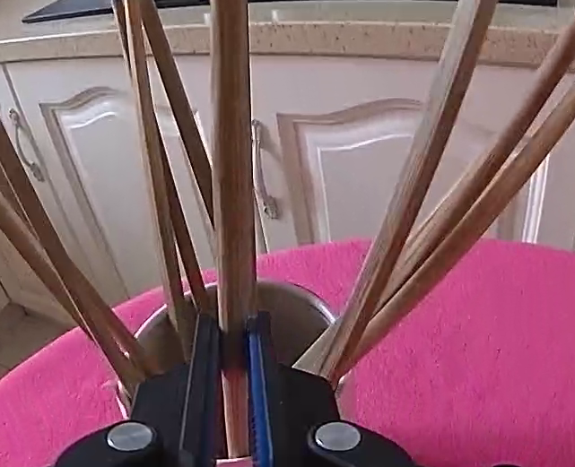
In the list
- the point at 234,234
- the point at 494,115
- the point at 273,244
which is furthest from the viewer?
the point at 273,244

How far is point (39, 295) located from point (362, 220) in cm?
90.3

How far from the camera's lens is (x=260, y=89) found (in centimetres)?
59.7

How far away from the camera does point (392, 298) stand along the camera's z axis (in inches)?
5.37

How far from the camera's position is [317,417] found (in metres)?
0.091

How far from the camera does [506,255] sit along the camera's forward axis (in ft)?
1.148

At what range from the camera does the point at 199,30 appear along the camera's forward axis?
22.39 inches

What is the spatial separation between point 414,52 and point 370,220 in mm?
230

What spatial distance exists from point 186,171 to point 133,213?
16.3 centimetres

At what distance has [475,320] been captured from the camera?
0.314 metres

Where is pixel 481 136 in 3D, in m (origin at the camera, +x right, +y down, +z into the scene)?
(0.197, -0.094, 0.528)

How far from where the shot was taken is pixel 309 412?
0.091m

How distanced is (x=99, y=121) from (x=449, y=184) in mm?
486

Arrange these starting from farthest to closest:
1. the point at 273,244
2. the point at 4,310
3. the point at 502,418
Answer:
the point at 4,310 → the point at 273,244 → the point at 502,418

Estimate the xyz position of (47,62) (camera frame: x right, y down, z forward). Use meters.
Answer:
(-0.338, -0.241, 0.703)

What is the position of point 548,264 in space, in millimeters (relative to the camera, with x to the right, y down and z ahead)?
(173, 23, 337)

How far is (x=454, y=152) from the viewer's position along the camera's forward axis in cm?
55.5

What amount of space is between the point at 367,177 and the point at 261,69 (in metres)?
0.169

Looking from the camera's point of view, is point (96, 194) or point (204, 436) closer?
point (204, 436)

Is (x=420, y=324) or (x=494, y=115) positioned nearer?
(x=420, y=324)

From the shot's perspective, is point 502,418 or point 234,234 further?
point 502,418

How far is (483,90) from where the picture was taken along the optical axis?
0.492 metres

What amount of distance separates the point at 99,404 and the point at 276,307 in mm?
159
